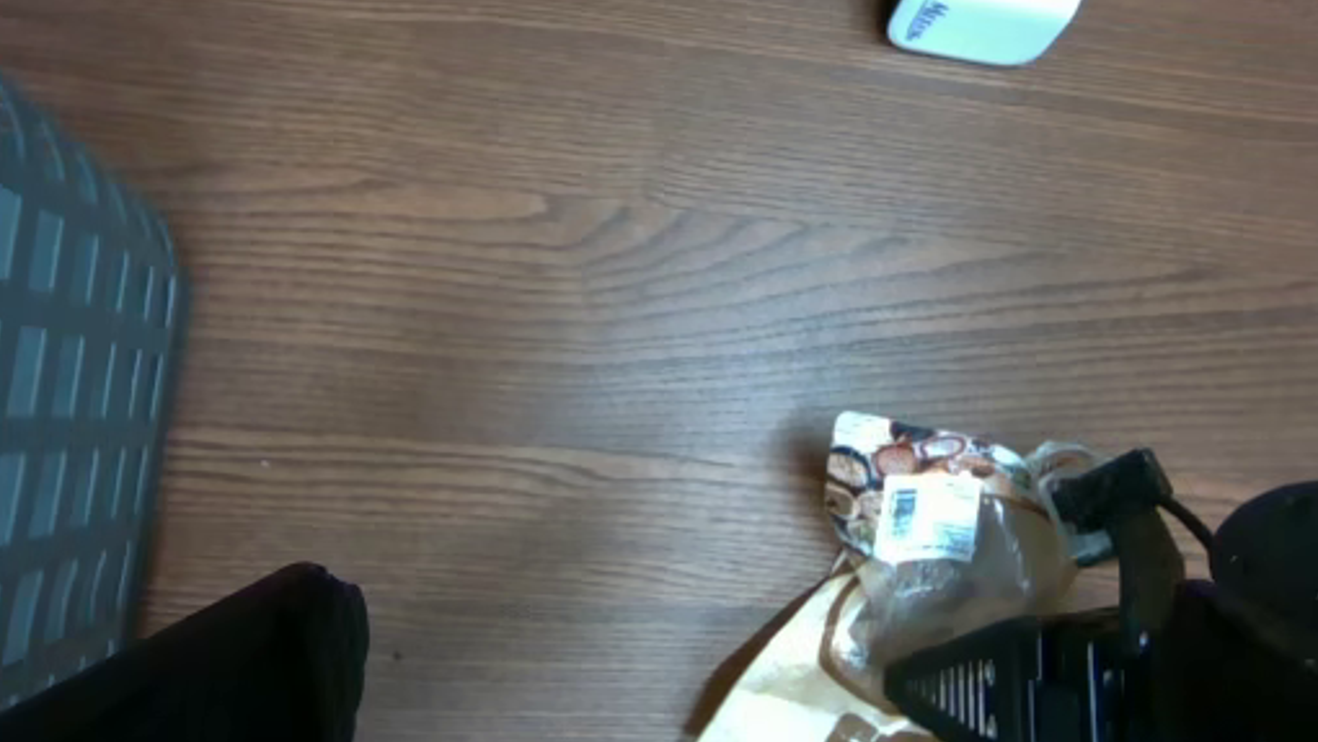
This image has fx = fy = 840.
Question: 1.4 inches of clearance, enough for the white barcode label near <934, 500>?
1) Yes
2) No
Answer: 2

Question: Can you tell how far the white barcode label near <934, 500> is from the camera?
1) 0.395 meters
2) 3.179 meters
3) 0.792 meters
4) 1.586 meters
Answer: 1

